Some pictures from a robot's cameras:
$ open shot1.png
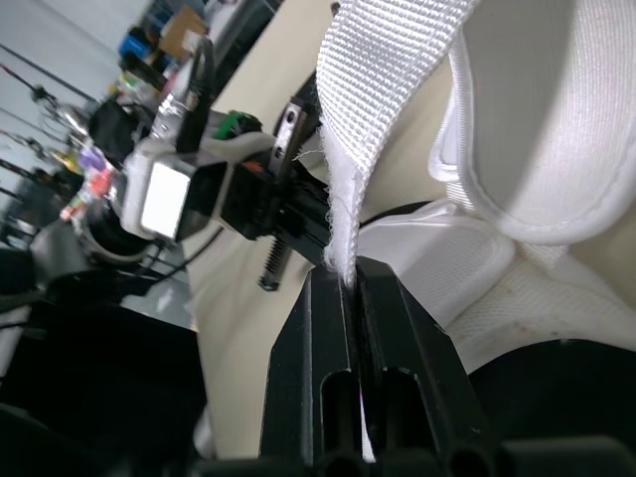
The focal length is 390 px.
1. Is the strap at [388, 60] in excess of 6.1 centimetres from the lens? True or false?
true
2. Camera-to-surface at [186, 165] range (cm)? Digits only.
16.9
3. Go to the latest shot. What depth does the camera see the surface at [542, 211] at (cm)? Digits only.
11.6
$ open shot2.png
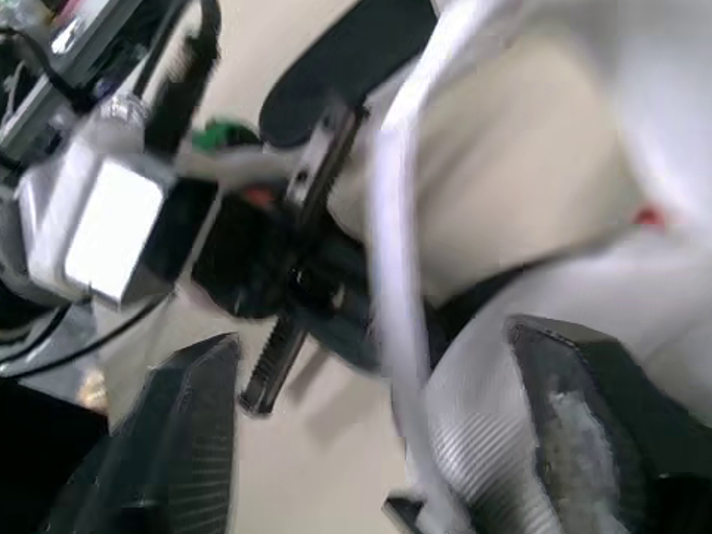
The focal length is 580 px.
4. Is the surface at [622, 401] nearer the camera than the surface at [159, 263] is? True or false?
true
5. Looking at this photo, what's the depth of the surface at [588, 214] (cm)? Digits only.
20.8
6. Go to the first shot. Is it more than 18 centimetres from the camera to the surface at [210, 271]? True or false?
true
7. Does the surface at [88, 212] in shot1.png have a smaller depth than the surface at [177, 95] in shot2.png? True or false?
false
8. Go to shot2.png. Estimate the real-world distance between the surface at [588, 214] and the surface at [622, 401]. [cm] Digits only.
15.1
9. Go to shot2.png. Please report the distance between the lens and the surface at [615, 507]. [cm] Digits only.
6.9
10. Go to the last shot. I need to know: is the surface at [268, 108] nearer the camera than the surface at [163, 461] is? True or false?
false
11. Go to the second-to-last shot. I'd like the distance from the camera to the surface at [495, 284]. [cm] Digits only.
15.2
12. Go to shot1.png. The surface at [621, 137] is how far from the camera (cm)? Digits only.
9.6
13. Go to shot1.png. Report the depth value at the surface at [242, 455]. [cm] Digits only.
23.9
